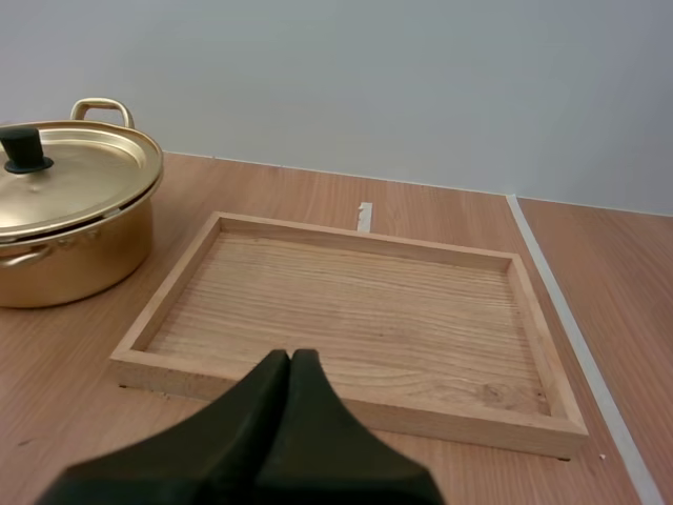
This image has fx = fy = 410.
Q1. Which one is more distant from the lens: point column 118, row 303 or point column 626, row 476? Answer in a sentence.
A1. In this photo, of point column 118, row 303 and point column 626, row 476, the more distant one is point column 118, row 303.

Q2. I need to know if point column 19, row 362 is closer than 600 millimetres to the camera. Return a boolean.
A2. True

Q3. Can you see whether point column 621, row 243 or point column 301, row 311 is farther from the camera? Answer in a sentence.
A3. Of point column 621, row 243 and point column 301, row 311, the camera is farther from point column 621, row 243.

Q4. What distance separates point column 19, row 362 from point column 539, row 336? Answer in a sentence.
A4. The vector from point column 19, row 362 to point column 539, row 336 has a length of 326 millimetres.

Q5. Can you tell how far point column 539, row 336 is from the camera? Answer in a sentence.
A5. From where the picture was taken, point column 539, row 336 is about 267 millimetres away.

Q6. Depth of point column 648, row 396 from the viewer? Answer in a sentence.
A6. The camera's distance to point column 648, row 396 comes out to 263 millimetres.

